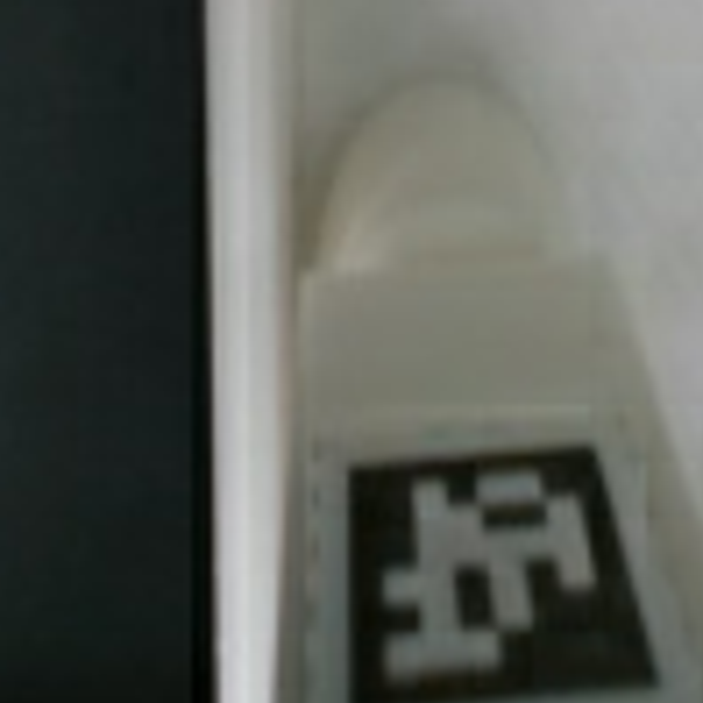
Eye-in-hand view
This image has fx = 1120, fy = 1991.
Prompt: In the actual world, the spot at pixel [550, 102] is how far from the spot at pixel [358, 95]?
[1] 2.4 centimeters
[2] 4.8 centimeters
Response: [1] 2.4 centimeters

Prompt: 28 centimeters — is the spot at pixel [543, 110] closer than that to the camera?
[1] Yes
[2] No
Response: [1] Yes

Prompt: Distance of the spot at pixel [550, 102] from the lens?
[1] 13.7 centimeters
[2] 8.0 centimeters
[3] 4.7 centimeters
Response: [1] 13.7 centimeters

